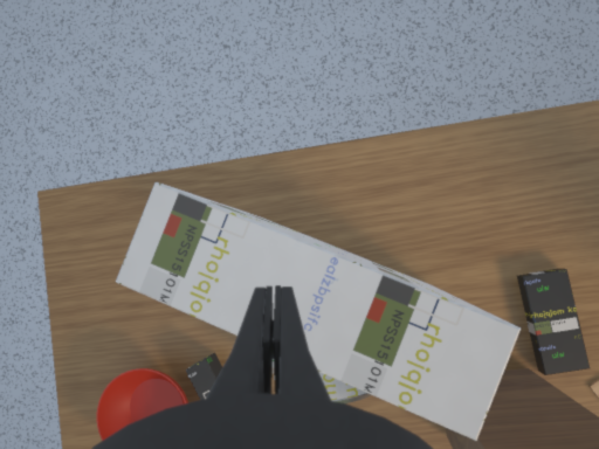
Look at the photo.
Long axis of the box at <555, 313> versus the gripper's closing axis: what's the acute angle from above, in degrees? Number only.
80
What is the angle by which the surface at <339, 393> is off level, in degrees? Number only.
15
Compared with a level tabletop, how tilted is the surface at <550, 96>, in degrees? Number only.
0
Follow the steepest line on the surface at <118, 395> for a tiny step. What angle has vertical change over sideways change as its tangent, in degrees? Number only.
58
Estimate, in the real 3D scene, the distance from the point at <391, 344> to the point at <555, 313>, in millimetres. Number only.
253
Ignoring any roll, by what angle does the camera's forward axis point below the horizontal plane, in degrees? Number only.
82
